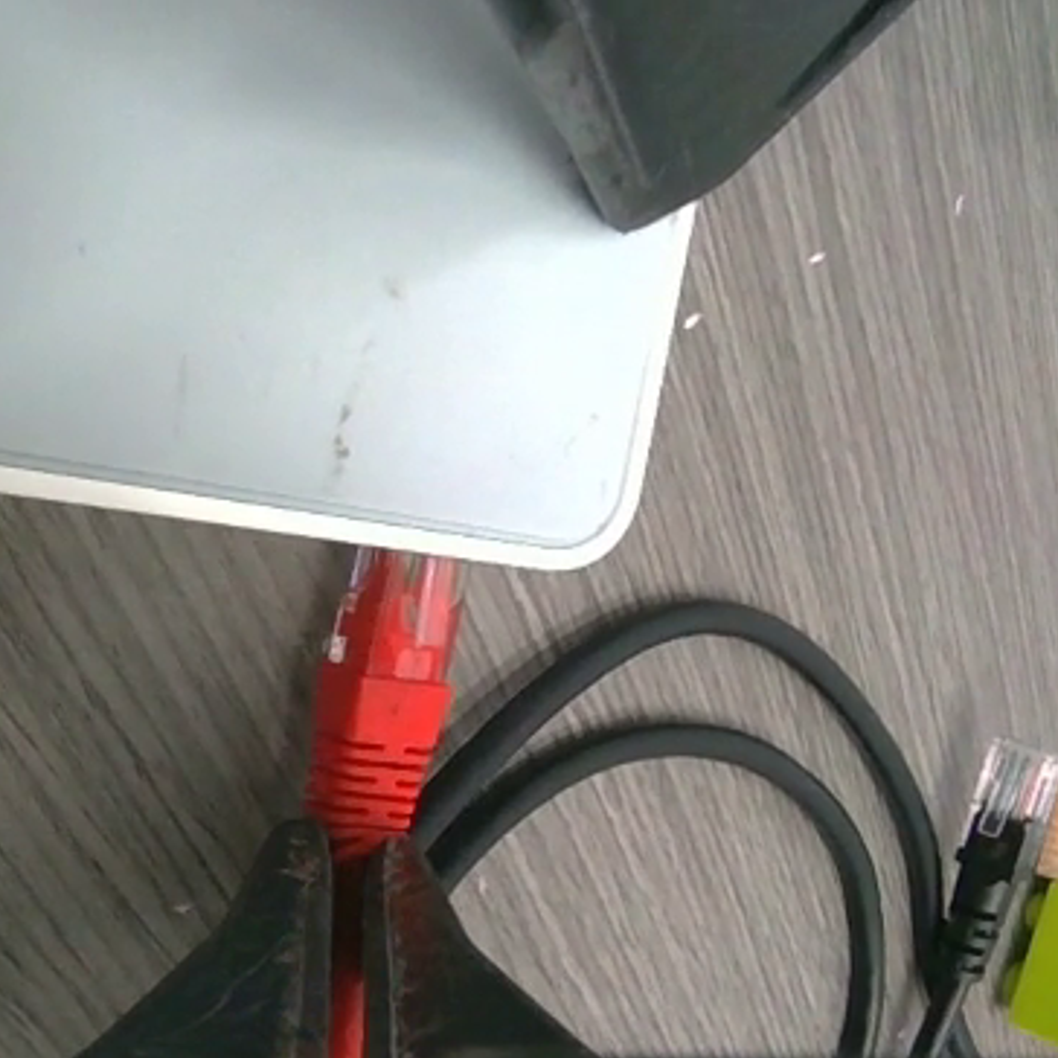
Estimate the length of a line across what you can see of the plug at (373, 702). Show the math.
Real size ≈ 1.4 cm
Edges: (316, 695), (446, 713)
Size in the image = √((446 - 316)² + (713 - 695)²) = 131 px
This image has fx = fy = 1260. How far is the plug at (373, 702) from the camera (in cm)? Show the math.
Depth = focal length × real size / size in the image = 1260 × 1.4 / 131 = 13.5 cm
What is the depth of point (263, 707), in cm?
14.7
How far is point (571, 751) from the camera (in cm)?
17.4
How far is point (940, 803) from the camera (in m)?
0.238
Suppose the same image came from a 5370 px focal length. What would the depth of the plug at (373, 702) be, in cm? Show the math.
Depth = focal length × real size / size in the image = 5370 × 1.4 / 131 = 57.4 cm
